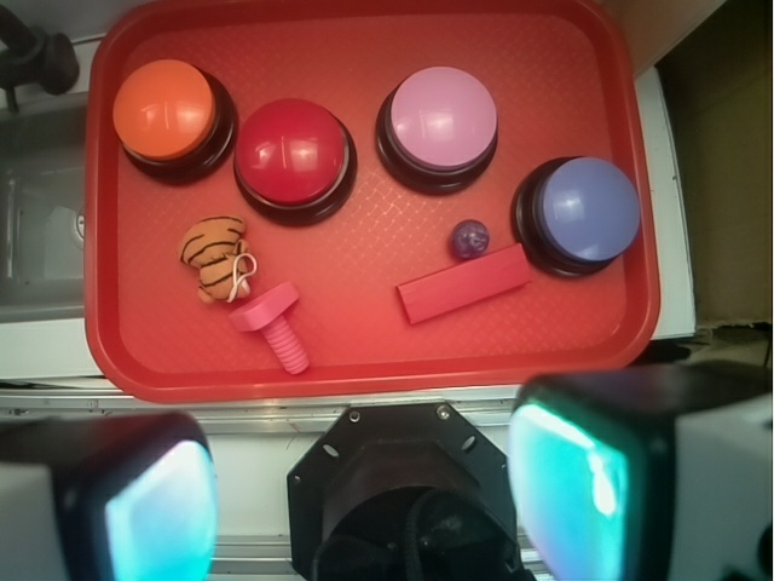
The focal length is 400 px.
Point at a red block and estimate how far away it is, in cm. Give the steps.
Pixel: (466, 283)
Edge pixels: (403, 306), (527, 262)
Span in pixels = sqrt((527 - 403)**2 + (306 - 262)**2) = 132 px
True span ~ 9.2 cm
Distance = focal length * true span / span in pixels = 400 * 9.2 / 132 = 27.9 cm
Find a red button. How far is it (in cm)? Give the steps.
Pixel: (293, 151)
Edge pixels: (235, 153), (346, 153)
Span in pixels = 346 - 235 = 111 px
True span ~ 7.2 cm
Distance = focal length * true span / span in pixels = 400 * 7.2 / 111 = 25.9 cm
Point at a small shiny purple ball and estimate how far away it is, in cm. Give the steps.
Pixel: (471, 239)
Edge pixels: (451, 240), (489, 240)
Span in pixels = 489 - 451 = 38 px
True span ~ 2.5 cm
Distance = focal length * true span / span in pixels = 400 * 2.5 / 38 = 26.3 cm
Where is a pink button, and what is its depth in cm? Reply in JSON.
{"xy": [440, 121], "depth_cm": 25.8}
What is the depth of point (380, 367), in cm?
28.0
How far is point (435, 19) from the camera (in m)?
0.30
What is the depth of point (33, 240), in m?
0.28
